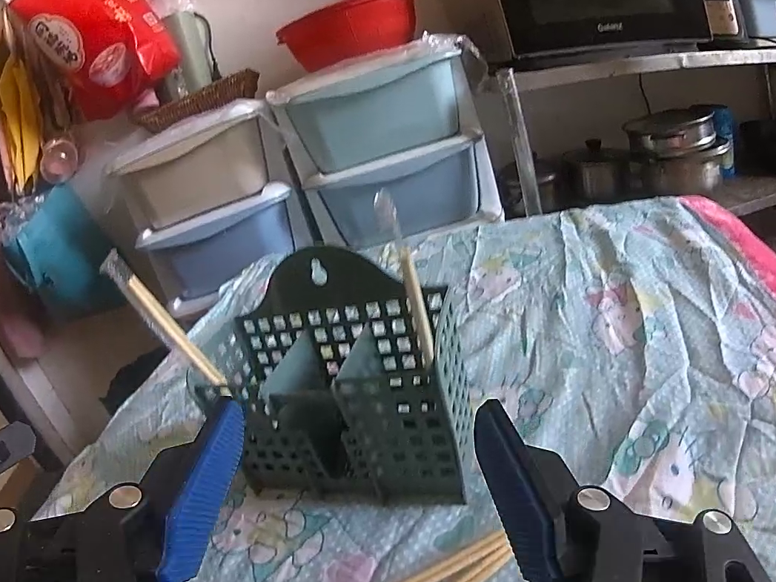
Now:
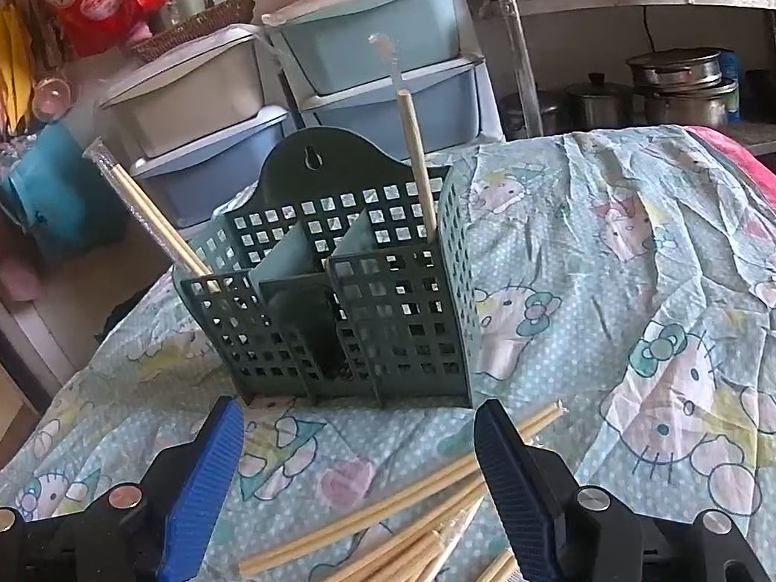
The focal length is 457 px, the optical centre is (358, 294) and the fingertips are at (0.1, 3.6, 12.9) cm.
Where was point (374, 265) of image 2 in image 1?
[376, 387]
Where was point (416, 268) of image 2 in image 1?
[414, 391]
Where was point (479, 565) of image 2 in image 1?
out of view
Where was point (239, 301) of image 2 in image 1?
[250, 404]
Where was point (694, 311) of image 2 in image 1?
[677, 407]
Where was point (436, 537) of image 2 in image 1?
out of view
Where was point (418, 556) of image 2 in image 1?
out of view
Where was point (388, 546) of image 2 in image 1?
out of view
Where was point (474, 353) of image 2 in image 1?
[469, 454]
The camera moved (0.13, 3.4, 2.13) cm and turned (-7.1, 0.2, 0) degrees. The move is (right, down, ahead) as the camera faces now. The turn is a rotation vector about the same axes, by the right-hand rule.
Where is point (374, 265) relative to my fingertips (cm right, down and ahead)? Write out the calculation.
Match in image 1: (376, 387)
Lens distortion: small
Corrected for the turn = (376, 387) rotated by (7.1, -0.2, 0) degrees = (374, 329)
Disparity in y = 329 − 265 = 64 px
Pixels from centre = 329 − 294 = 35 px
Depth = (focal length × move down − pixels from centre × move ahead) ÷ disparity = (457 × 3.4 − 35 × 2.13) ÷ 64 = (1553.8 − 74.55) ÷ 64 = 1479.25 ÷ 64 = 23.1 cm
Right of the camera = (x − centre x) × depth ÷ focal length = (374 − 358) × 23.1 ÷ 457 = 0.8 cm
Down from the camera = (y − centre y) × depth ÷ focal length = (265 − 294) × 23.1 ÷ 457 = -1.5 cm
From the fingertips = (right, down, depth) − fingertips = (0.8, -1.5, 23.1) − (0.1, 3.6, 12.9) = (0.7, -5.1, 10.2) cm
Would closing now pinch that exact spot? no
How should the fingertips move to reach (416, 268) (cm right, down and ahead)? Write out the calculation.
Match in image 1: (414, 391)
Lens distortion: small
Corrected for the turn = (414, 391) rotated by (7.1, -0.2, 0) degrees = (411, 333)
Disparity in y = 333 − 268 = 65 px
Pixels from centre = 333 − 294 = 39 px
Depth = (focal length × move down − pixels from centre × move ahead) ÷ disparity = (457 × 3.4 − 39 × 2.13) ÷ 65 = (1553.8 − 83.07) ÷ 65 = 1470.73 ÷ 65 = 22.6 cm
Right of the camera = (x − centre x) × depth ÷ focal length = (416 − 358) × 22.6 ÷ 457 = 2.9 cm
Down from the camera = (y − centre y) × depth ÷ focal length = (268 − 294) × 22.6 ÷ 457 = -1.3 cm
From the fingertips = (right, down, depth) − fingertips = (2.9, -1.3, 22.6) − (0.1, 3.6, 12.9) = (2.8, -4.9, 9.7) cm
Would closing now pinch that exact spot? no
